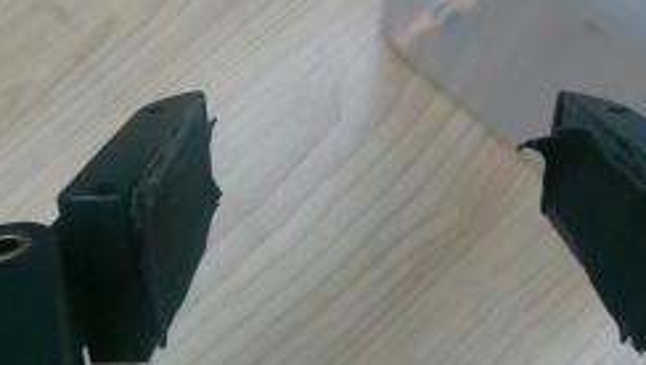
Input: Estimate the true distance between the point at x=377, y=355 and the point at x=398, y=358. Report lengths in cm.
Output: 0.7
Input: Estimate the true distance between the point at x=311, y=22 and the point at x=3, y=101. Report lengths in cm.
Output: 13.5
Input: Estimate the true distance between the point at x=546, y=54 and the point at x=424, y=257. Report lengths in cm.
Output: 8.2
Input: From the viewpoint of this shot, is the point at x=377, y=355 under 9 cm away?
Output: no
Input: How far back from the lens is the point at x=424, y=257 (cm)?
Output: 20.9
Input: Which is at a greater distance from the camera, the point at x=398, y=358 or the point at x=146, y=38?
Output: point at x=146, y=38
